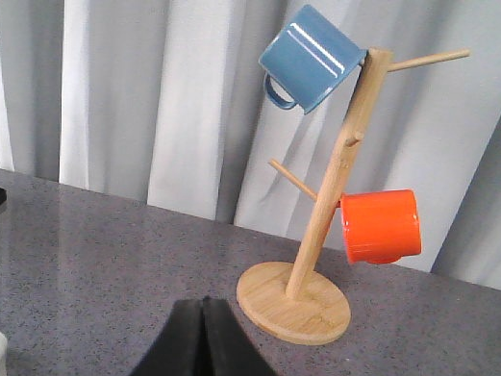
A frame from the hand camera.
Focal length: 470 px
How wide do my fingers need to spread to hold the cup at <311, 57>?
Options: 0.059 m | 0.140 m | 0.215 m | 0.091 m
0.091 m
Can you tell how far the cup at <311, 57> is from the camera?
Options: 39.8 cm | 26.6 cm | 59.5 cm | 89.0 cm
39.8 cm
